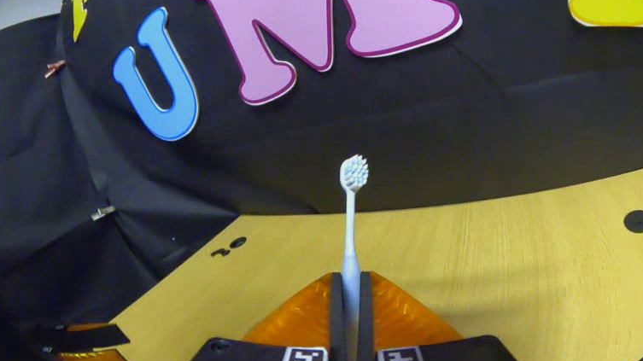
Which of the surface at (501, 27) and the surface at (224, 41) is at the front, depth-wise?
Closer: the surface at (501, 27)

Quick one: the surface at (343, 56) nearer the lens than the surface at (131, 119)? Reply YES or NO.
YES

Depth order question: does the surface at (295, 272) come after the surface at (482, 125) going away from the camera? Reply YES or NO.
YES

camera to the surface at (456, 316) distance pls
I'd say 10.4 inches.

